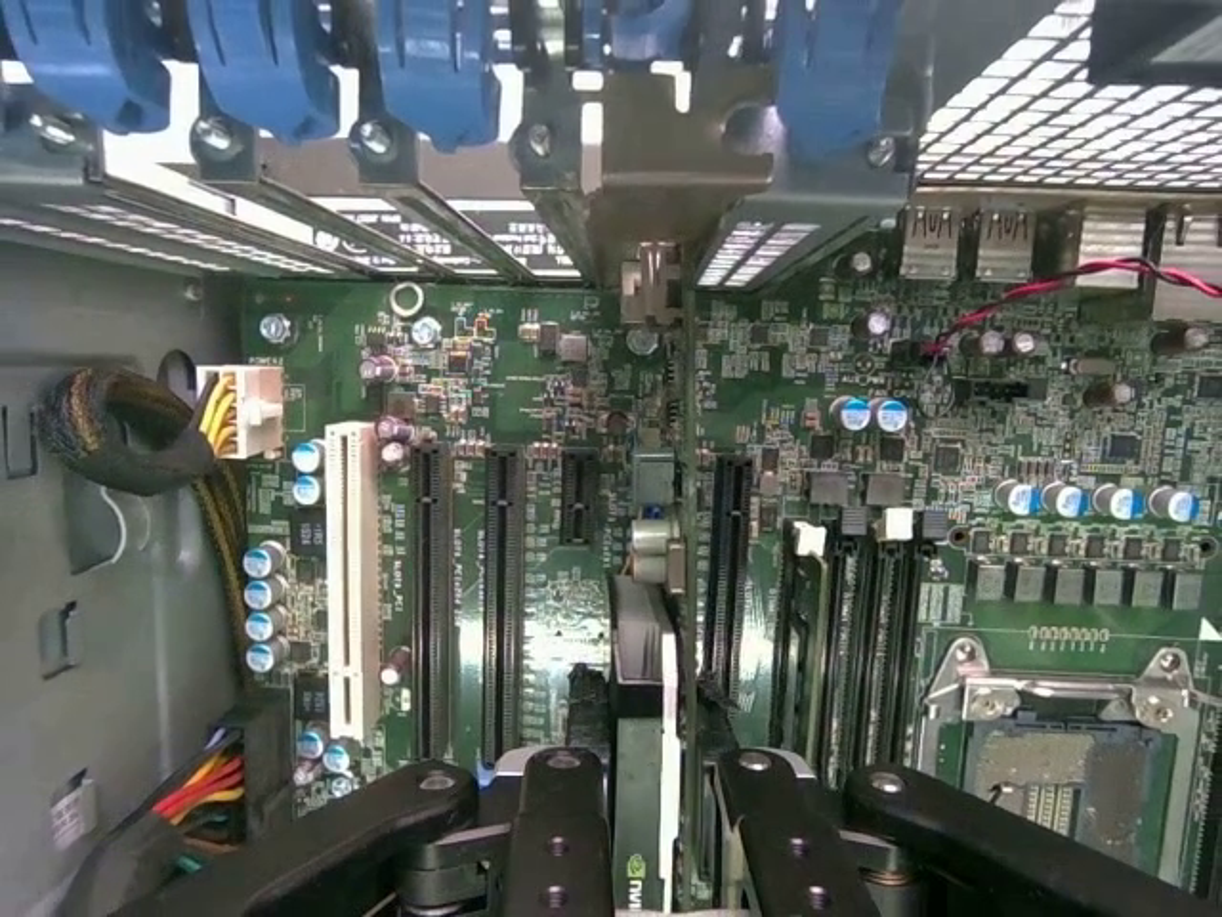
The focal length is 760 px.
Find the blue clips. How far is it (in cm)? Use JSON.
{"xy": [430, 77], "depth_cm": 7.8}
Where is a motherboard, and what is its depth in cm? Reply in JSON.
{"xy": [554, 383], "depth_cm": 20.4}
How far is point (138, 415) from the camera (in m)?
0.161
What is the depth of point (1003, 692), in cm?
20.5
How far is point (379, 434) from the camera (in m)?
0.198
